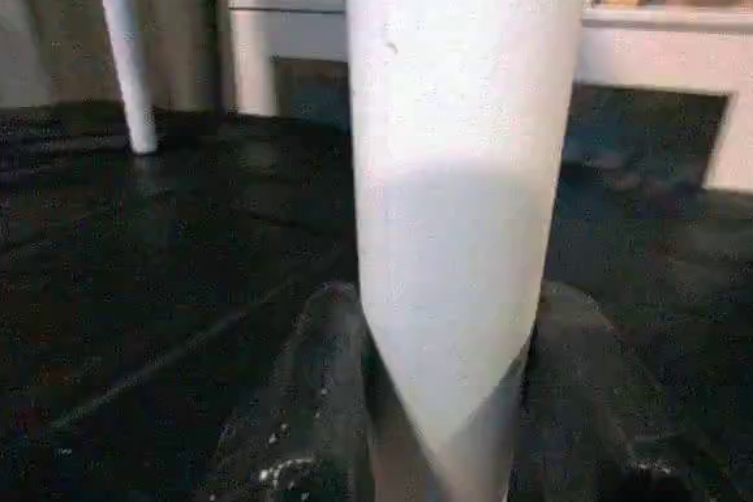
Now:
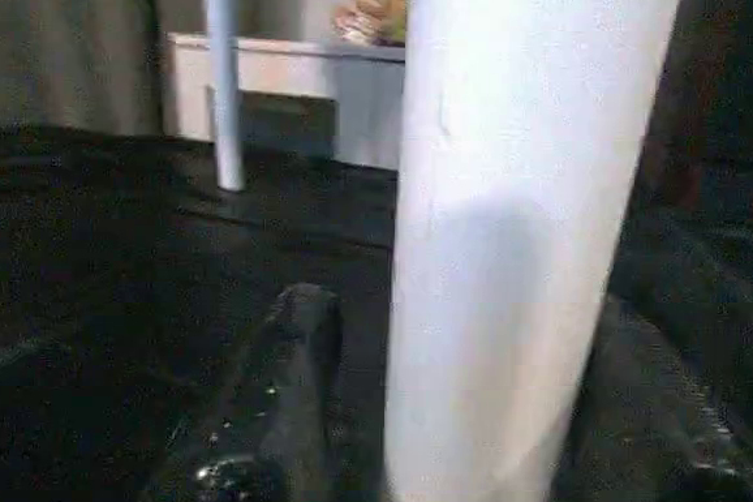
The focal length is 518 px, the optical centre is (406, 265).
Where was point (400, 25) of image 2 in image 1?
out of view
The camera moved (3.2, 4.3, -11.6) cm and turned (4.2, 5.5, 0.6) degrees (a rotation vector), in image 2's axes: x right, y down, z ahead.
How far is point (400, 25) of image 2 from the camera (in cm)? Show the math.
Same point in image 1: out of view, so can't triangulate
Estimated depth ≈ 101.5 cm
